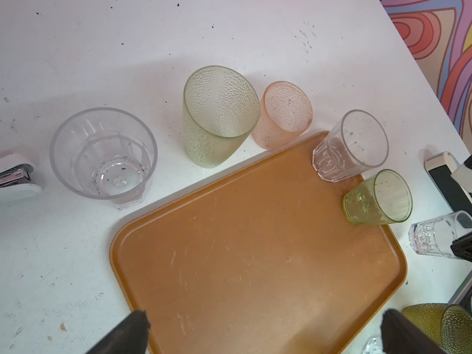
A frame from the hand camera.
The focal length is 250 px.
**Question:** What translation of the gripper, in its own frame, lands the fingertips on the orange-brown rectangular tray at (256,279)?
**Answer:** left by 0.007 meters, down by 0.161 meters, forward by 0.179 meters

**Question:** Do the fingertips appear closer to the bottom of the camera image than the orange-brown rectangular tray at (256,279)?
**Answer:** yes

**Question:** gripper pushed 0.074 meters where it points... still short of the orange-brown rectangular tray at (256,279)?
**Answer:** yes

